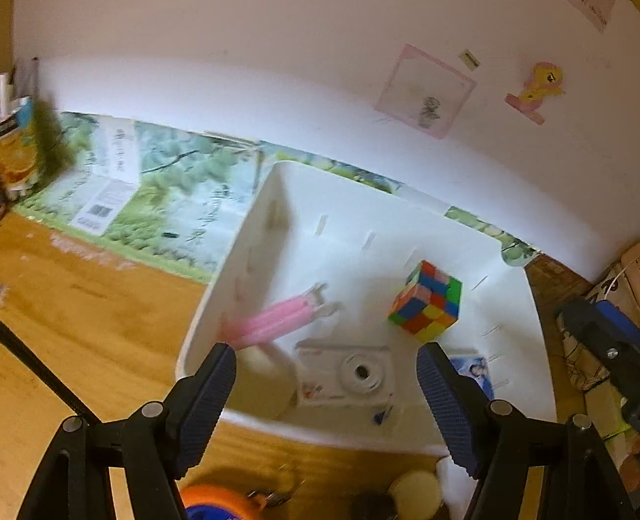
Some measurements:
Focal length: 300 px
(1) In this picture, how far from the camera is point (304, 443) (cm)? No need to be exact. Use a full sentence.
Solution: Measured from the camera, point (304, 443) is 21cm away.
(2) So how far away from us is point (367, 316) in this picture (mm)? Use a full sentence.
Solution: From the viewpoint of this photo, point (367, 316) is 310mm away.
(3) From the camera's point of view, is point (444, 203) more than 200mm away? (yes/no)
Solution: yes
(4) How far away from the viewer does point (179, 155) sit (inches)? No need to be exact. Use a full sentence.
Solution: The depth of point (179, 155) is 12in.
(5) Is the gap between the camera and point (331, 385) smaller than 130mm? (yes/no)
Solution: no
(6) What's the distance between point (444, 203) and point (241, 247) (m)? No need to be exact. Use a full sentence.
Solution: Point (444, 203) and point (241, 247) are 0.22m apart.
